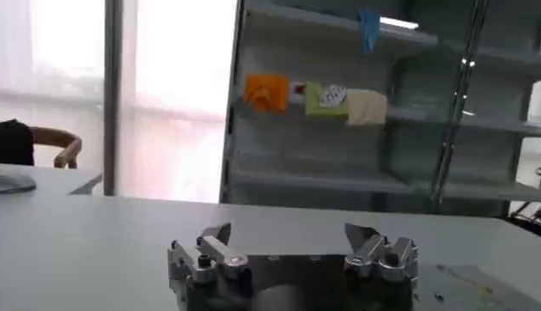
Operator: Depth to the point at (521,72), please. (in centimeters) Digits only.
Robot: 161.7
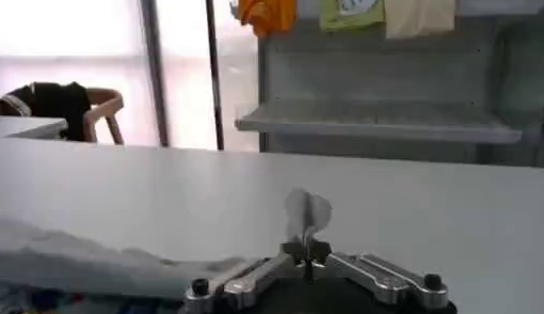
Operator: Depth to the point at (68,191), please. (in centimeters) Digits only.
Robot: 50.0
